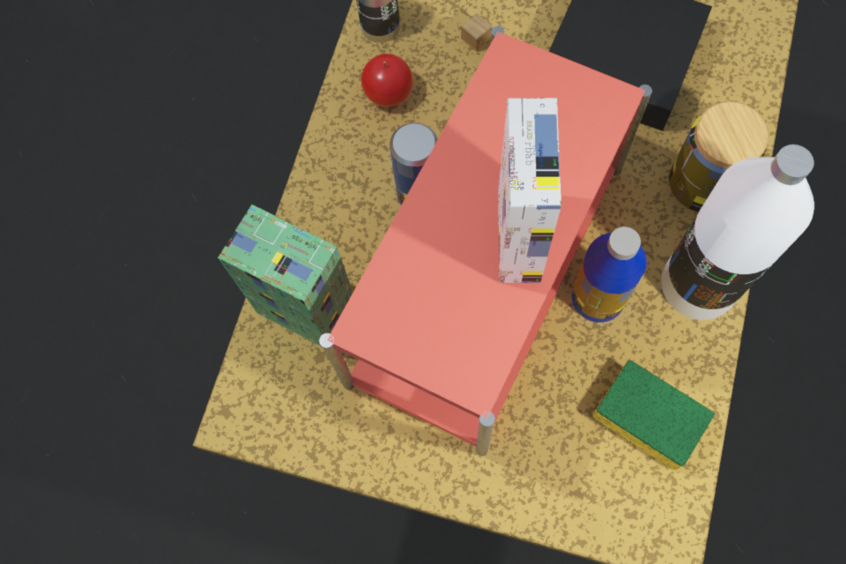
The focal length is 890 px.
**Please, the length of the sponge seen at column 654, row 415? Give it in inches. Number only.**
4.2

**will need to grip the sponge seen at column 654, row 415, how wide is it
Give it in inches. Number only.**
2.9

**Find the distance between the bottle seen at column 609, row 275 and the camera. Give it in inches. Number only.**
35.5

